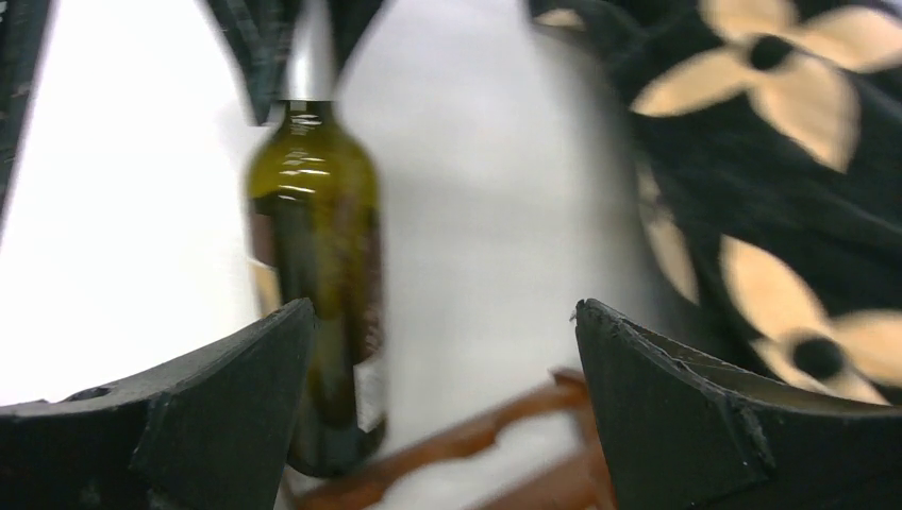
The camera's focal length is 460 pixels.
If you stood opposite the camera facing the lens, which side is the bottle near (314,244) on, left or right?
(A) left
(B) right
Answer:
(B) right
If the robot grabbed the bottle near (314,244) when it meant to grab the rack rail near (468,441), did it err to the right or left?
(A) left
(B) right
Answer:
(A) left
